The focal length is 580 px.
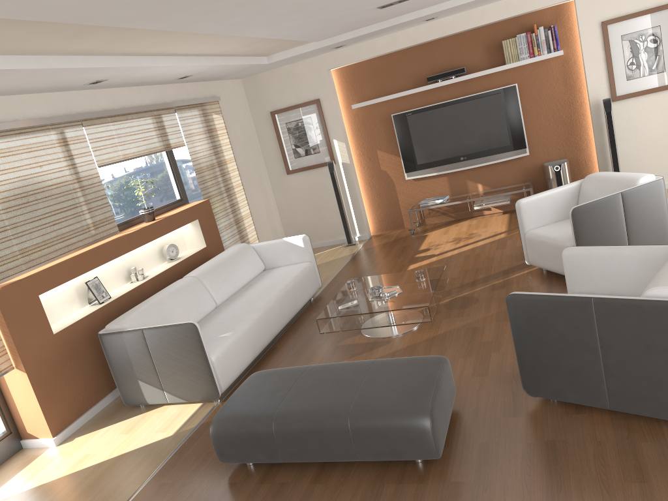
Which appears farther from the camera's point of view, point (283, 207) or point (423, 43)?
point (283, 207)

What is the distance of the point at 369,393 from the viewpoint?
3.05 metres

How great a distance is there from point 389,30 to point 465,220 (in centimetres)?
258

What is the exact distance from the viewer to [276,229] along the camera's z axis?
26.9 ft

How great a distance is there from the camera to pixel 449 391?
10.4 ft

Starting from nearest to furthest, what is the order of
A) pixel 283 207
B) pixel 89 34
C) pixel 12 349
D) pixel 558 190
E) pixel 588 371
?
pixel 588 371, pixel 89 34, pixel 12 349, pixel 558 190, pixel 283 207

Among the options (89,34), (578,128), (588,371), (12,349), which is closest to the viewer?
(588,371)

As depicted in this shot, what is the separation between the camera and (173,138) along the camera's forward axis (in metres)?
6.22

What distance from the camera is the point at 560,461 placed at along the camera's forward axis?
2.69 m

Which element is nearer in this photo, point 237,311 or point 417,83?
point 237,311

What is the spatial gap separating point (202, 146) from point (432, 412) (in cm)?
484

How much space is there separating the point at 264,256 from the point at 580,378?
3.85 meters

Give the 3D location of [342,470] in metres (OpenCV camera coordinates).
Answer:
(0.04, 1.16, 3.04)

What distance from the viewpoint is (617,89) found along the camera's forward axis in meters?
6.53

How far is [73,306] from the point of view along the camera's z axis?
4.85 m

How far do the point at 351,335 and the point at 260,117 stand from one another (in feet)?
13.9

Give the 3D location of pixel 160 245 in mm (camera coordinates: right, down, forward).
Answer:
(-1804, -51, 6025)

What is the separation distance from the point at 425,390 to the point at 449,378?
0.34 m

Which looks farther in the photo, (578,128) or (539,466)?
(578,128)

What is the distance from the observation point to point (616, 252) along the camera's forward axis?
3306 millimetres

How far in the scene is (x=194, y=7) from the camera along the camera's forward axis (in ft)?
10.3

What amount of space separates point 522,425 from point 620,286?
1.03m

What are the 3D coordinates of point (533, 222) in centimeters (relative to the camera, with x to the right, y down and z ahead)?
(176, -25, 510)
